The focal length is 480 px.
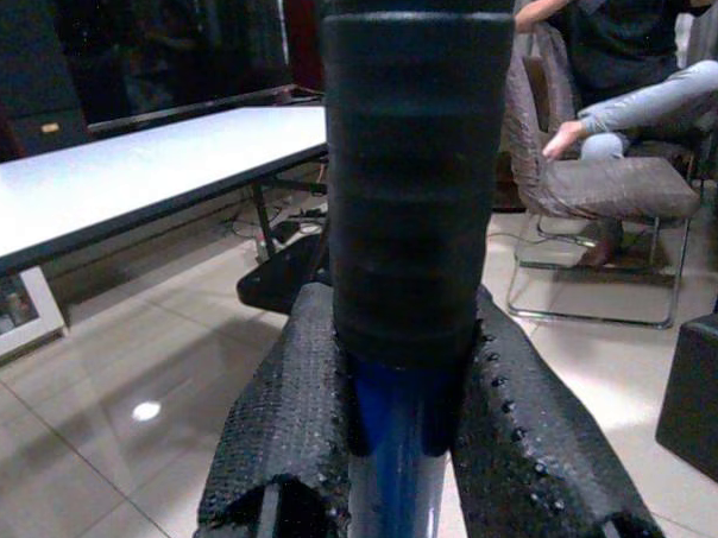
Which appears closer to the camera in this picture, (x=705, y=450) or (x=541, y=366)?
(x=541, y=366)

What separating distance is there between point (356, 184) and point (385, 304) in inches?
0.65

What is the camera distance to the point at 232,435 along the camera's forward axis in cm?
6.1

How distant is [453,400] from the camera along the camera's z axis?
0.076 metres

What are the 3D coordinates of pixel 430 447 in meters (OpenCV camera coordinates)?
(0.012, 0.029, 0.079)

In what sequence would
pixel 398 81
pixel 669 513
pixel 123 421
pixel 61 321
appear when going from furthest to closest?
pixel 61 321
pixel 123 421
pixel 669 513
pixel 398 81

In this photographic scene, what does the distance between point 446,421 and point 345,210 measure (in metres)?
0.038

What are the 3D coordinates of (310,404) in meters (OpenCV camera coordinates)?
(-0.006, 0.017, 0.061)

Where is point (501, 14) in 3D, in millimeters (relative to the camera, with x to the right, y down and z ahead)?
(18, -32, 58)

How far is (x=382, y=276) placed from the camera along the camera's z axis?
2.51 inches

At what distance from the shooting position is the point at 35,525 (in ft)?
3.203

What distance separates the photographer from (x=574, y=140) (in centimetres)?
155.6

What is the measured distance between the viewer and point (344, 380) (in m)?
0.068

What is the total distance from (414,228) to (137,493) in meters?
1.169

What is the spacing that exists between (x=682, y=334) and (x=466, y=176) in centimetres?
101.7

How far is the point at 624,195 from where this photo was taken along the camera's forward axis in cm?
122.1

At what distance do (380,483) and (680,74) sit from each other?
170.1cm

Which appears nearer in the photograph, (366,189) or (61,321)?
(366,189)

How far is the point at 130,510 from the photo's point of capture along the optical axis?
980 mm

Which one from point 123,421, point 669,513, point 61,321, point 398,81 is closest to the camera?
point 398,81

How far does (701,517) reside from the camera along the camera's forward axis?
852mm

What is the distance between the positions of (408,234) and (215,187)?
711 mm
